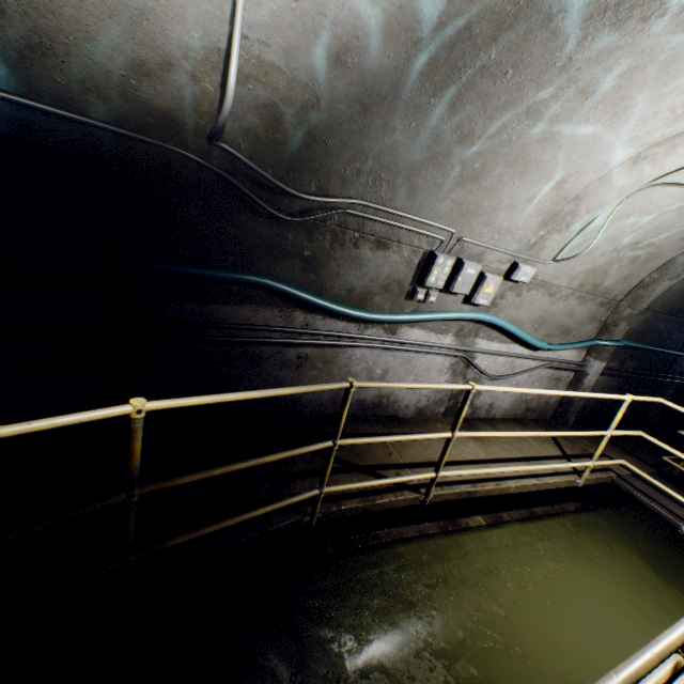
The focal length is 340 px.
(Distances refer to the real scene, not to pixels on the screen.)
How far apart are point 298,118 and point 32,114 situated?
5.05 ft

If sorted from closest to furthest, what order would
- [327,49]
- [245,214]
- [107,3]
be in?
[107,3]
[327,49]
[245,214]

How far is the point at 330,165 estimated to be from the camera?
2855 millimetres

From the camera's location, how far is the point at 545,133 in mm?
2924

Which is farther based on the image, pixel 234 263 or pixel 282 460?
pixel 282 460

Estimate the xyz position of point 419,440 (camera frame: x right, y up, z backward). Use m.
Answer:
(0.98, -1.25, -4.33)

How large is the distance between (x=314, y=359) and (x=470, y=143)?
257cm

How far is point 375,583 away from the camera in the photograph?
3.47m

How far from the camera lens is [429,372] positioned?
4691mm

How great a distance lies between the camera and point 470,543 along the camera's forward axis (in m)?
4.10

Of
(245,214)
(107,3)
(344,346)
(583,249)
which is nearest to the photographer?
(107,3)

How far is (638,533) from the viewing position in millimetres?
5301

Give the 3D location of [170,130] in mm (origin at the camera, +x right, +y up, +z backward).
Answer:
(-1112, 1368, -2217)

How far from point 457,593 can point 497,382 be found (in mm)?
2884

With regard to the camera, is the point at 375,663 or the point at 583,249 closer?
the point at 375,663

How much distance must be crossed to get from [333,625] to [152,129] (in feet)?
13.4

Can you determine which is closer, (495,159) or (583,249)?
(495,159)

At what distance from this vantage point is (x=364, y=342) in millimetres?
3975

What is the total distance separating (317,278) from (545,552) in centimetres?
456

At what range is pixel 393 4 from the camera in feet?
6.48

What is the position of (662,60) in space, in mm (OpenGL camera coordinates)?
(2124, 1869, -2270)

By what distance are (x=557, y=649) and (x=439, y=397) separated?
110 inches

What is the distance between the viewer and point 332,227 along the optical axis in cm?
327
